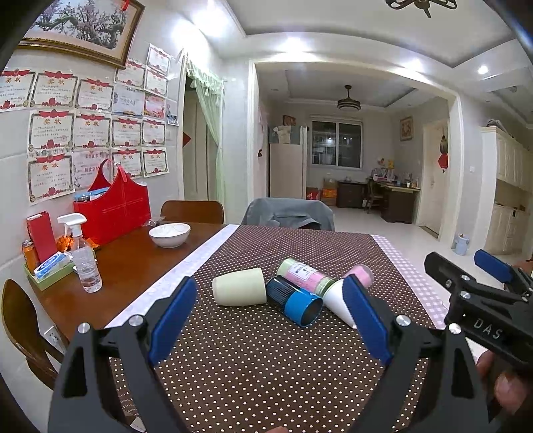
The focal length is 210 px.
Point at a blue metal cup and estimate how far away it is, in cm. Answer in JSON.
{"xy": [296, 305], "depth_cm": 34.2}
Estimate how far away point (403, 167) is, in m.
3.878
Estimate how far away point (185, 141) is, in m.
2.252
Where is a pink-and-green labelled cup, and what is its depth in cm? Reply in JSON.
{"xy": [305, 273], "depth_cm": 42.9}
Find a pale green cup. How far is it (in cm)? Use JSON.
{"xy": [240, 287], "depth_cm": 38.9}
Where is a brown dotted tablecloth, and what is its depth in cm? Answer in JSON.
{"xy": [266, 360], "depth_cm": 27.4}
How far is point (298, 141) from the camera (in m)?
3.692
